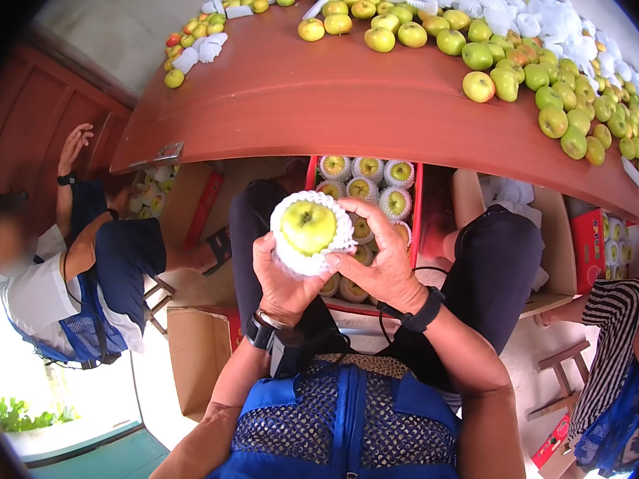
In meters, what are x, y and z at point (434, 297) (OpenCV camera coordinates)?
(0.135, 0.068, 0.259)

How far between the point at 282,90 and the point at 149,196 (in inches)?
23.29

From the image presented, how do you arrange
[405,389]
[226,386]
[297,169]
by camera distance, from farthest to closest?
1. [297,169]
2. [226,386]
3. [405,389]

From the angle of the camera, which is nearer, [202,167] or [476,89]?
[476,89]

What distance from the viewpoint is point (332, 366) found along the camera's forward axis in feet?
1.057

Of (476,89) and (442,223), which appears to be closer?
(476,89)

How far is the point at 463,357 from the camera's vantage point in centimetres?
23.5

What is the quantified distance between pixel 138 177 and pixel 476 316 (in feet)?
3.681

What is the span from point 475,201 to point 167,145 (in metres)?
0.766

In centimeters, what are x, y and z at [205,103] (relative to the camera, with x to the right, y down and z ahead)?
(-28.8, -34.2, 50.1)

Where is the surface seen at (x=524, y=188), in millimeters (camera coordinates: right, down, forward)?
(598, -156, 524)

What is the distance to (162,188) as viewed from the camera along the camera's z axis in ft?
2.427

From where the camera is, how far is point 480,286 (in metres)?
0.278

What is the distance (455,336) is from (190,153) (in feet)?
2.017

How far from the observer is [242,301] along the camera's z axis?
41.7 centimetres

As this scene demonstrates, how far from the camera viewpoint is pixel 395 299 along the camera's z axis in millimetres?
262

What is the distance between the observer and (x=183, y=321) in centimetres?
66.1

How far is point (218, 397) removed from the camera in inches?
11.08

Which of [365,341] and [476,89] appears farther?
[365,341]

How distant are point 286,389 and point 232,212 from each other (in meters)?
0.312

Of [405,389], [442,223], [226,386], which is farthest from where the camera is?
[442,223]

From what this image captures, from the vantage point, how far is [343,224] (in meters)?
0.260

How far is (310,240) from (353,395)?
0.165 meters
